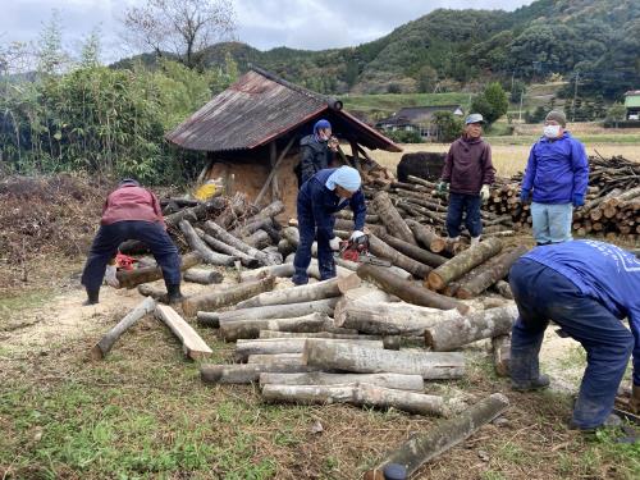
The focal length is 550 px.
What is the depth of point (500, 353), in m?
4.545
